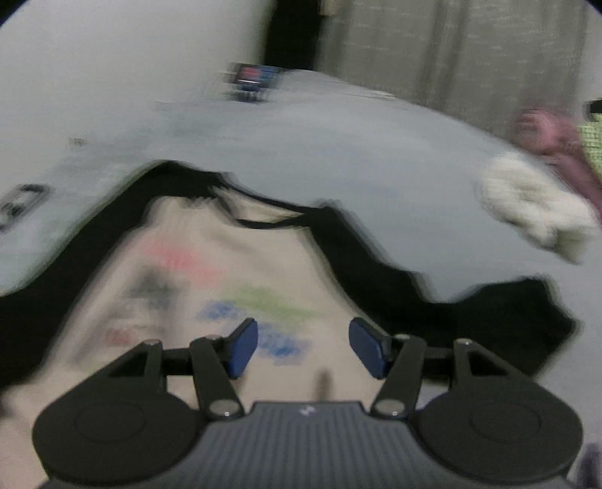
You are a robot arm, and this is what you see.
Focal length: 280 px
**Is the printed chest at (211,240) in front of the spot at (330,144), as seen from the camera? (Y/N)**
Y

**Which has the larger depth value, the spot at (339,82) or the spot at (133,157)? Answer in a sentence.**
That would be the spot at (339,82).

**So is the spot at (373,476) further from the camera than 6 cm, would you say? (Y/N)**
N

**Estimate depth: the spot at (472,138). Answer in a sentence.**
The depth is 85.8 cm.

